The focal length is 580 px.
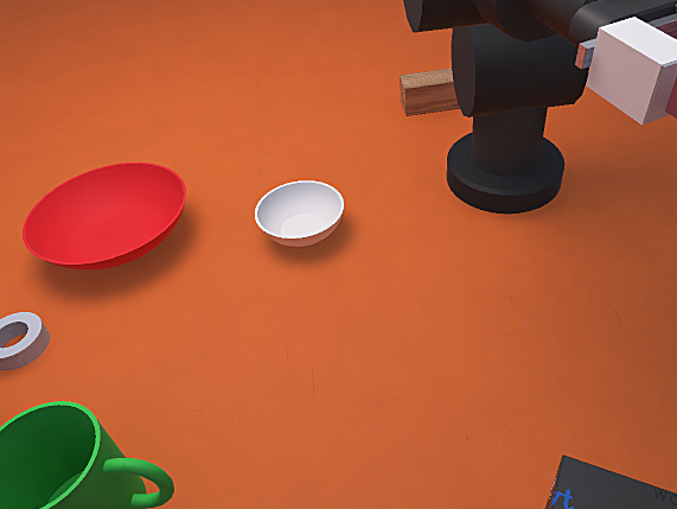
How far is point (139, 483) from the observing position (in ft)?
1.524

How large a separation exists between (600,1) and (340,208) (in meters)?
0.387

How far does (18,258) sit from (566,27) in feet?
2.103

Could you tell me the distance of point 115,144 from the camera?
2.826 feet

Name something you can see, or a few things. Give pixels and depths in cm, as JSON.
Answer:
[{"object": "bowl", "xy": [106, 216], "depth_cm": 73.2}, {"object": "mug", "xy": [45, 470], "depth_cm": 46.6}]

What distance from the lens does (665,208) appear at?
644mm

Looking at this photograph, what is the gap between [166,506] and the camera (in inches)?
18.38

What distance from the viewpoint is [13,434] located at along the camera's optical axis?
43.0 centimetres

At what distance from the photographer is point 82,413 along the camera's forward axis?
0.430 metres

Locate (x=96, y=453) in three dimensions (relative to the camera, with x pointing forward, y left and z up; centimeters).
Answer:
(39.9, 15.9, -13.1)

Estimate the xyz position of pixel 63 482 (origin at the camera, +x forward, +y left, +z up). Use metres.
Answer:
(0.486, 0.219, -0.182)

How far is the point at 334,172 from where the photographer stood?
0.758 meters

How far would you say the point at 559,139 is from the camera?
76.0 cm
